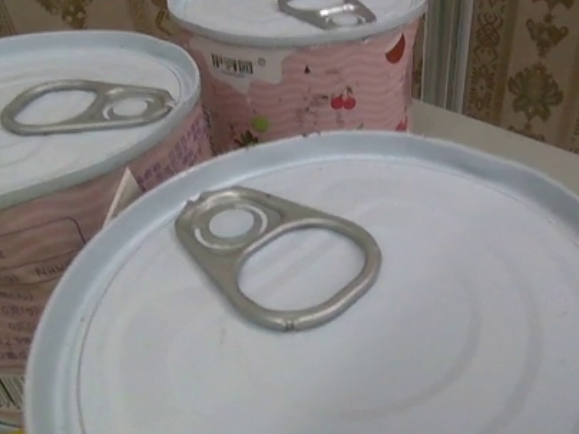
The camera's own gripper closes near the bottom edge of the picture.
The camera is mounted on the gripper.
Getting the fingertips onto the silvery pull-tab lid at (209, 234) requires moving 2.1cm left, 3.6cm up and 0.2cm forward.
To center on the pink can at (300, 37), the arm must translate left.
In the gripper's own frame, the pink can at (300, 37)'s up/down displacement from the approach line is 5.4cm up.
